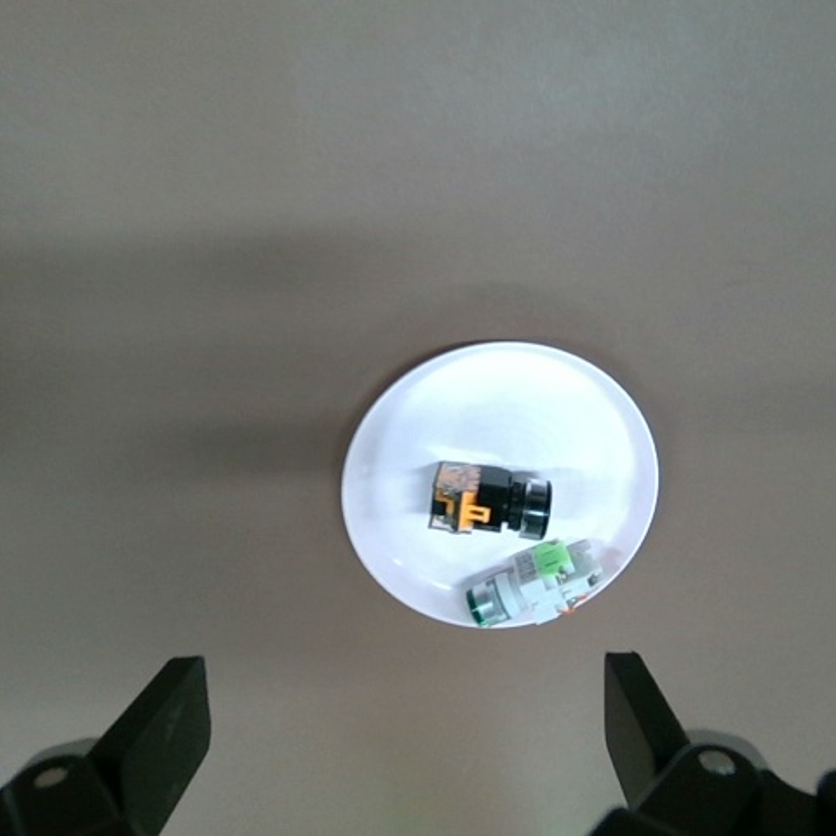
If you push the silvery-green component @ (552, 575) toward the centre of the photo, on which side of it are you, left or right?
Right
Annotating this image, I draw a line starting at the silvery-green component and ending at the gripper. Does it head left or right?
Left
